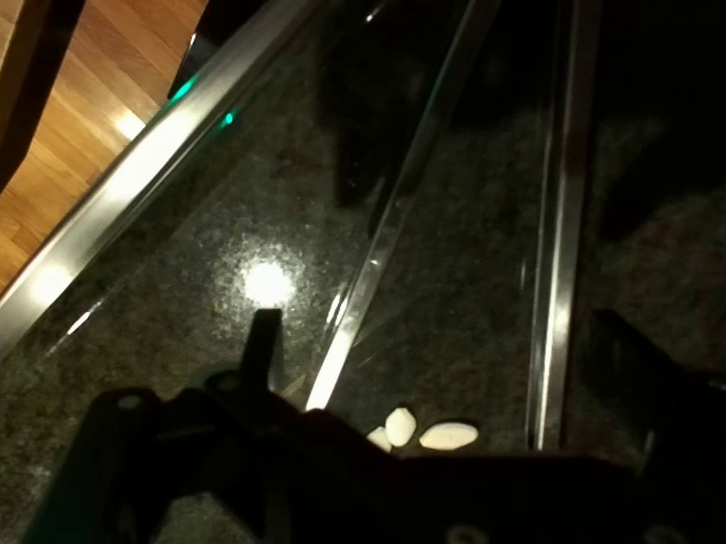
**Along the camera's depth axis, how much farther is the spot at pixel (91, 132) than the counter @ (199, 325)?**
37.1 inches

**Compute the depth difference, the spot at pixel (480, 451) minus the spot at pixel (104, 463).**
5.9 inches

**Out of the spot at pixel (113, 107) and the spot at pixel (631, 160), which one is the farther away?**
The spot at pixel (113, 107)

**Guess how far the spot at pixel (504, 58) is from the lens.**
6.8 inches

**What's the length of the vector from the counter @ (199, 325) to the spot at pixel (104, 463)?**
5.4 inches

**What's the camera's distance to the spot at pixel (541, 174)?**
7.4 inches

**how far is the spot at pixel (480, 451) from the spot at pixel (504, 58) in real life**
6.1 inches

